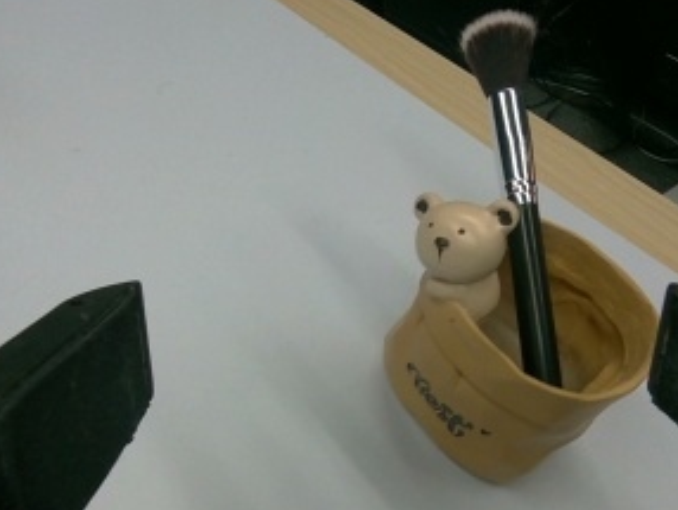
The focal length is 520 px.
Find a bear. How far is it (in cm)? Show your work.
Position in the image: (461, 231)
Opposite edges: (458, 303), (467, 201)
Size in the image = √((467 − 458)² + (303 − 201)²) = 102 px
Real size ≈ 3.2 cm
Distance = focal length × real size ÷ size in the image = 520 × 3.2 ÷ 102 = 16.3 cm
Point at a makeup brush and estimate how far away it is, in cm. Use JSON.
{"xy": [496, 36], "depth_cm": 19.4}
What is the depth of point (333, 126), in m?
0.352
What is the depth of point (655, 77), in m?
1.734
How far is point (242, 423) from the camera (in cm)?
20.8
